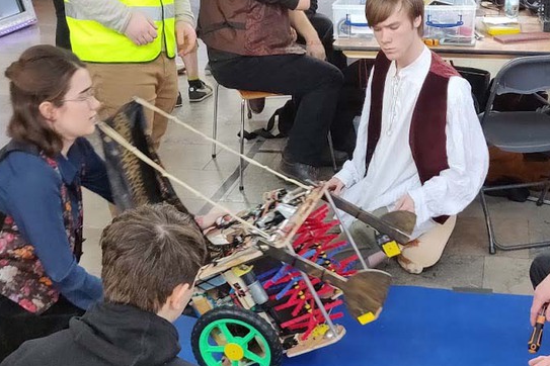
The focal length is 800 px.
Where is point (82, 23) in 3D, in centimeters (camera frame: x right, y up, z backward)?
(-75, 62, -318)

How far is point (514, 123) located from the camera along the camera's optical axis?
3493 mm

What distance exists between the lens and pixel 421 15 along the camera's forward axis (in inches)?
113

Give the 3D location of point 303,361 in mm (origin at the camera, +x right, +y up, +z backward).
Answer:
(93, -589, -2631)

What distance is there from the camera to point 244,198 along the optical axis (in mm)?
3917

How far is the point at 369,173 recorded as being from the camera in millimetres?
3137

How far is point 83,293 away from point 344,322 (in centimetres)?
104

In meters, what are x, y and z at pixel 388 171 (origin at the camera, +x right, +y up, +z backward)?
(0.44, 0.04, -3.10)

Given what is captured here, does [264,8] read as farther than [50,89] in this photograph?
Yes

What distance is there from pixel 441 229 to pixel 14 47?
4.99 meters

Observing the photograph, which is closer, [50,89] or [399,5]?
[50,89]

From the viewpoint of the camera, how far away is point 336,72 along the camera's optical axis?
3907 mm

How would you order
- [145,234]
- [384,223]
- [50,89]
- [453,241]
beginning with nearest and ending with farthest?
[145,234]
[50,89]
[384,223]
[453,241]

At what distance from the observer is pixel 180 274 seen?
4.78 ft

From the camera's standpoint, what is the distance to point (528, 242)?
3.41 m

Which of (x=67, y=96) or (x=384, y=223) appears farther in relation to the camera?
(x=384, y=223)

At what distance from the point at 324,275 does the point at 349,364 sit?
0.52 m

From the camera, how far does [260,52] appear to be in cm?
382

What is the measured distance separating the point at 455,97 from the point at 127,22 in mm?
1262

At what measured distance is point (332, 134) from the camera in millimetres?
4291

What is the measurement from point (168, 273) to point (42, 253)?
758 mm

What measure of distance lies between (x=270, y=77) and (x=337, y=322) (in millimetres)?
1421

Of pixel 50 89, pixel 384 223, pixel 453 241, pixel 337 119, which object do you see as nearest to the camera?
pixel 50 89
